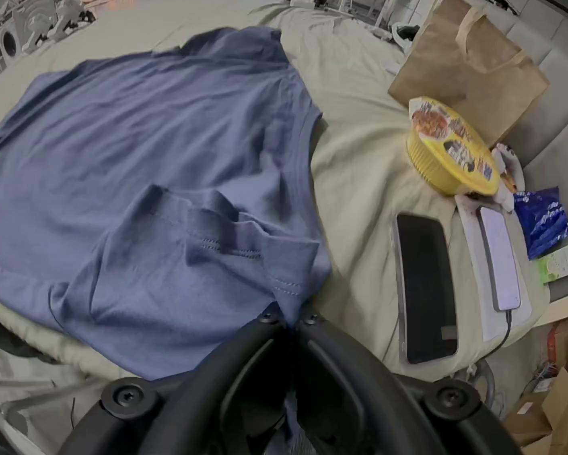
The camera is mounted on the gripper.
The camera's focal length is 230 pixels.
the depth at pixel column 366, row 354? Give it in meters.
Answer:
approximately 0.066 m
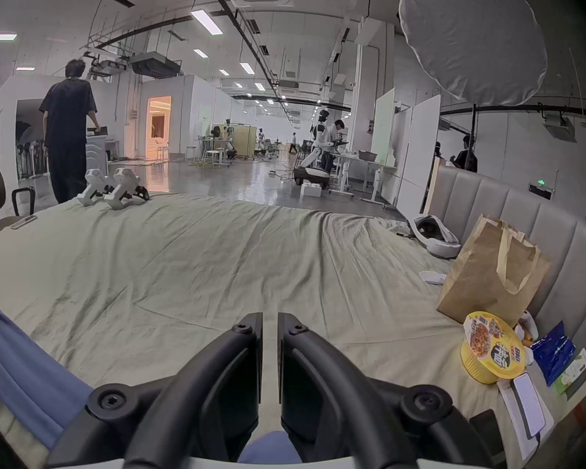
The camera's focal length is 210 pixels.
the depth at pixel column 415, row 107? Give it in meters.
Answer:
approximately 2.618 m
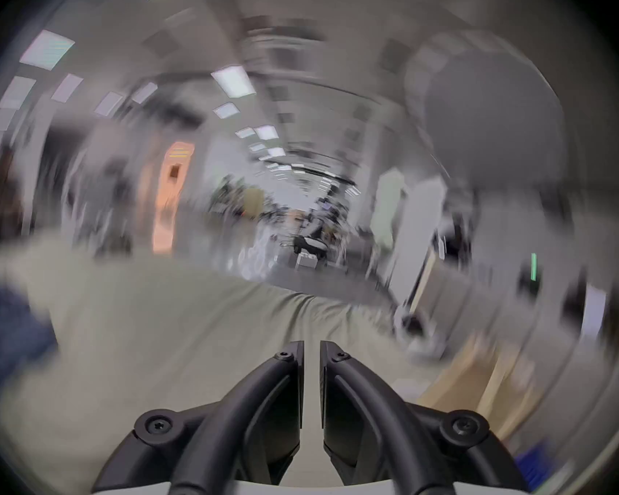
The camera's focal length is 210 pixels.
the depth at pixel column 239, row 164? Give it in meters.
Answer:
approximately 6.630 m
